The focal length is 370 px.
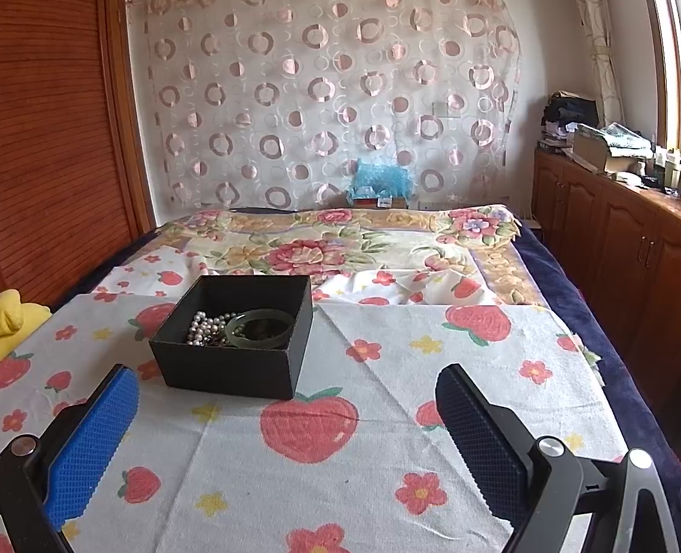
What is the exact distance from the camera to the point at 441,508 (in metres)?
0.21

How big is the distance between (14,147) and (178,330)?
0.90 metres

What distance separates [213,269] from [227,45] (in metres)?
1.49

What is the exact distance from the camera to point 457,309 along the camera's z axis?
1.368 feet

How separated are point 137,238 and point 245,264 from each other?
1.650 feet

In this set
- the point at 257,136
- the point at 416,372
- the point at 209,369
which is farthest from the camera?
the point at 257,136

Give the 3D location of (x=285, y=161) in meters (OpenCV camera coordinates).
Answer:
(-0.315, -0.686, 2.104)

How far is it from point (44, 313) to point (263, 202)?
5.633ft

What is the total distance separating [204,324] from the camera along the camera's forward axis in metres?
0.36

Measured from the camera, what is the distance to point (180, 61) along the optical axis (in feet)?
5.95

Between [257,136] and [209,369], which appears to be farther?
[257,136]

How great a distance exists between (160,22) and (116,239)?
154.9 cm

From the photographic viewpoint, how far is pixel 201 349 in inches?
11.13

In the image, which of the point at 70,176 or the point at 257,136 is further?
the point at 257,136

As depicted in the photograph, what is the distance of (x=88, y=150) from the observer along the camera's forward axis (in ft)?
3.29

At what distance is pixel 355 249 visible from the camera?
1242mm

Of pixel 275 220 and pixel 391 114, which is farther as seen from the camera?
pixel 391 114

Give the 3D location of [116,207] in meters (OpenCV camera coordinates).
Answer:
(-0.850, -0.265, 1.206)

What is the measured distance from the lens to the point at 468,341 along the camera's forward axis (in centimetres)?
36.5

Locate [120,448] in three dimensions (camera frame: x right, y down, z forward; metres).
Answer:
(-0.177, 0.147, 0.242)

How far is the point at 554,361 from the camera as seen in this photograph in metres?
0.32

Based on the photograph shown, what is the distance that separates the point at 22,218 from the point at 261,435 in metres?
0.99

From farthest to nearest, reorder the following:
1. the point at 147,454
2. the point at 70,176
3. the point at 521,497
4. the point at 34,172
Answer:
the point at 70,176, the point at 34,172, the point at 147,454, the point at 521,497
